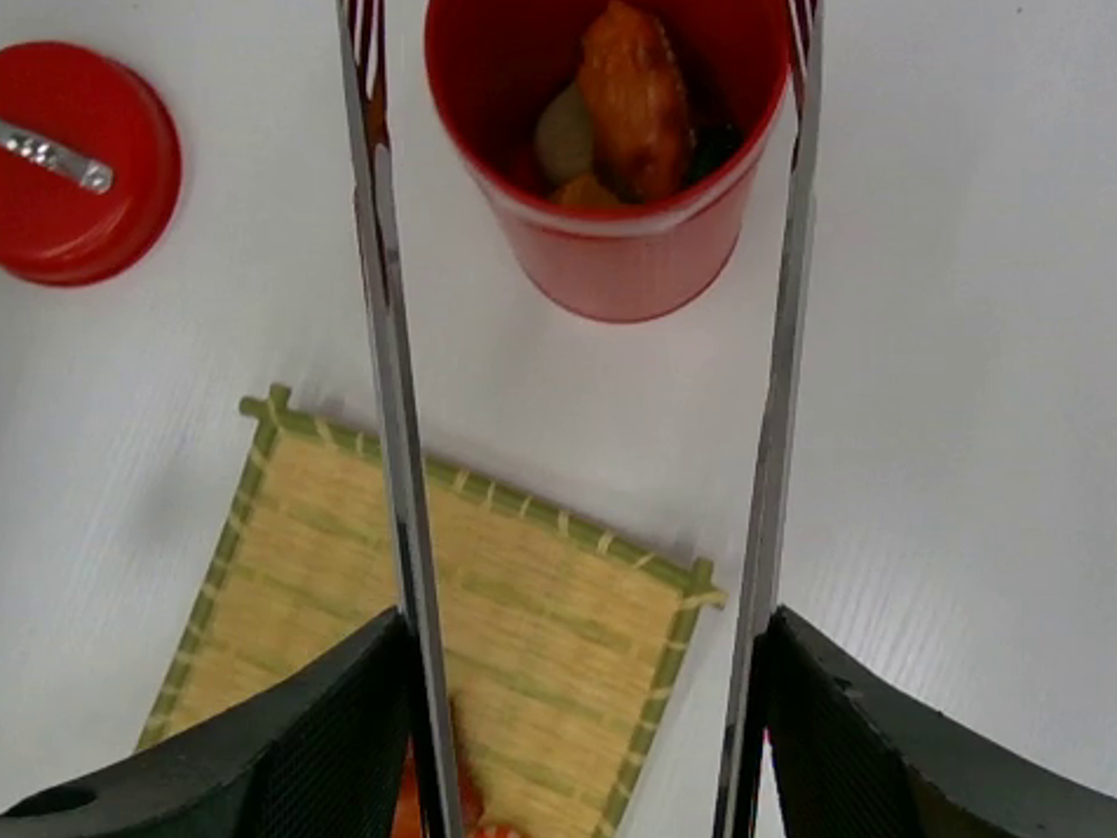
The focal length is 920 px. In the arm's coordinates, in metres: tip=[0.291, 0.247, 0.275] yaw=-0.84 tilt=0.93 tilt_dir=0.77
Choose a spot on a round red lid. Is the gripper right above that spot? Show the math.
Round red lid: at (52, 146)
Spot straight below the gripper: (621, 575)
Gap right in the picture ~ -0.244 m
Gap up in the picture ~ 0.181 m
Picture right, in the arm's axes = (cos(yaw), sin(yaw)) = (cos(-0.84), sin(-0.84)) = (0.667, -0.745)
Picture up, in the arm's axes = (-sin(yaw), cos(yaw)) = (0.745, 0.667)
Move = gap right * picture right + gap up * picture up = -0.244 * (0.667, -0.745) + 0.181 * (0.745, 0.667) = (-0.028, 0.303) m
New position = tip + move = (0.291, 0.247) + (-0.028, 0.303) = (0.263, 0.550) m
Length of the move = sqrt((-0.028)**2 + 0.303**2) = 0.304 m
Lined up (within 0.02 m)? 0.304 >= 0.02, so no
